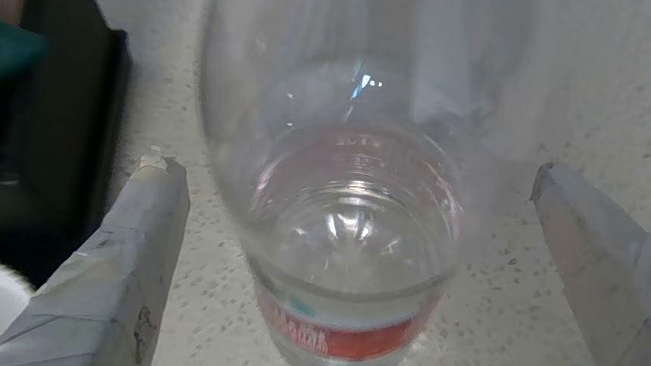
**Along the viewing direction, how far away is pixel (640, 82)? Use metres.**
Estimated at 0.283 metres.

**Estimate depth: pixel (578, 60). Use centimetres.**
It's about 29.0 centimetres away.

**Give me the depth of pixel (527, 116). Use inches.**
Maybe 10.6 inches.

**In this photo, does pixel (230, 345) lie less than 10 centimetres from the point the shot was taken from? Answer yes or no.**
no

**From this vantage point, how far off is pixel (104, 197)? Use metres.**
It's 0.237 metres away.

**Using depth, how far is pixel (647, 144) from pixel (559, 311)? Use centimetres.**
It comes to 11.4 centimetres.

